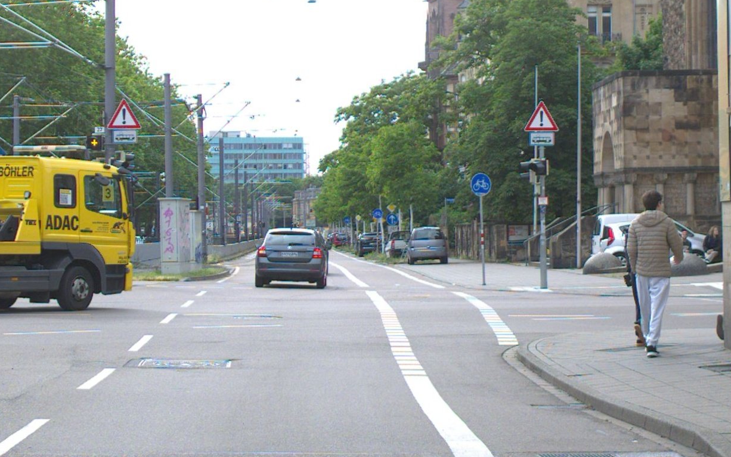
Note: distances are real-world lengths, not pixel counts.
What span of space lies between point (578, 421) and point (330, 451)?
11.1 feet

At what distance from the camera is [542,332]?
1124 inches

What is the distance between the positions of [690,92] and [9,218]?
42037mm

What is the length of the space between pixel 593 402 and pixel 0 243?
16529 millimetres

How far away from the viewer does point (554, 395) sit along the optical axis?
19590mm

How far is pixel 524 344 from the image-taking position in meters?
26.2

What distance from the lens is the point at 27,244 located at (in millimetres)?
33571

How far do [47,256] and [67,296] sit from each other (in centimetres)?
101

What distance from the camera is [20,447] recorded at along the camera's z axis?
44.8ft

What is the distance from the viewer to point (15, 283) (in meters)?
33.4

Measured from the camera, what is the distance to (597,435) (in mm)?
15099

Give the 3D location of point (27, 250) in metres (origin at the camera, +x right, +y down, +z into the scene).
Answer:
(-5.55, 0.37, 33.45)

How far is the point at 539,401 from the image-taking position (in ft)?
61.6

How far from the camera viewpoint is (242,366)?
22417 millimetres

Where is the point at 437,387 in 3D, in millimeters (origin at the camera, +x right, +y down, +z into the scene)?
(708, 1555, 20186)

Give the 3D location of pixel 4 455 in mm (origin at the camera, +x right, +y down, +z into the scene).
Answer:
(-2320, 1449, 13081)
